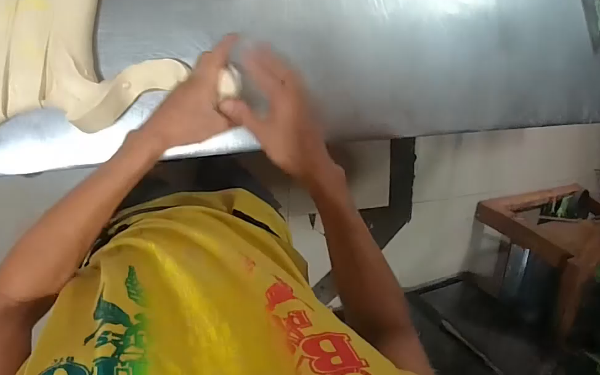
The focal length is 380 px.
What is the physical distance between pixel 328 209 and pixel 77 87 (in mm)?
368

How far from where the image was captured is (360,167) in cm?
157.7

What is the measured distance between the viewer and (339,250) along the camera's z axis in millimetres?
433

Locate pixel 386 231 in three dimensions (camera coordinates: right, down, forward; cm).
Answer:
(41.8, 20.7, 175.3)

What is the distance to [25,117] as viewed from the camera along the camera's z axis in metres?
0.447

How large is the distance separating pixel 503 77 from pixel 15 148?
979mm

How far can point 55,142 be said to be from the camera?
1.561ft

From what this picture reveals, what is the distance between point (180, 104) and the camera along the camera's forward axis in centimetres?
38.8

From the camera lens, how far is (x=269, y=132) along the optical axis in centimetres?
40.9

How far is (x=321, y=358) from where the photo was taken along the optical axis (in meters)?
0.224

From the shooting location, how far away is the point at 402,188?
68.03 inches

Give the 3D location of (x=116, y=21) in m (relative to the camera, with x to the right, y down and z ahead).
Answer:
(-0.258, -0.250, 0.470)

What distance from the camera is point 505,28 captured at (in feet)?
2.430

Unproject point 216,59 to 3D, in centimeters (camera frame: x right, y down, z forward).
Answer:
(-9.3, -14.9, 41.4)
